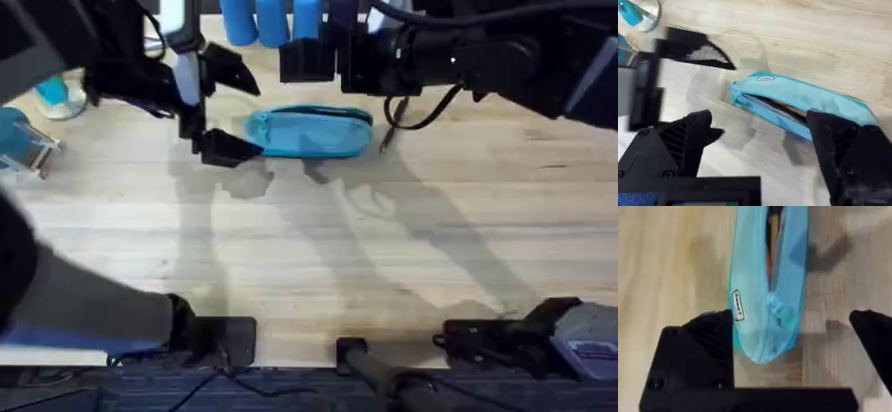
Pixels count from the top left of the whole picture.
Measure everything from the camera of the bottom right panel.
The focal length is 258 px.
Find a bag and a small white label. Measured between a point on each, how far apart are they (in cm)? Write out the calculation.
Bag: pixel (768, 273), depth ≈ 22.4 cm
Small white label: pixel (738, 305), depth ≈ 26.4 cm
Offset in the image plane ≈ 3.8 cm
Depth offset = 26.4 - 22.4 = 4.0 cm
Total distance = √(offset in the image plane² + depth offset²) = √(3.8² + 4.0²) = 5.5 cm
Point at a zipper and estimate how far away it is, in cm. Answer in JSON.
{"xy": [773, 299], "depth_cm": 21.1}
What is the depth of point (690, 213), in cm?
35.4
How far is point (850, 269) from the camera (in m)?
0.30
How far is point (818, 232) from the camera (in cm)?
31.9
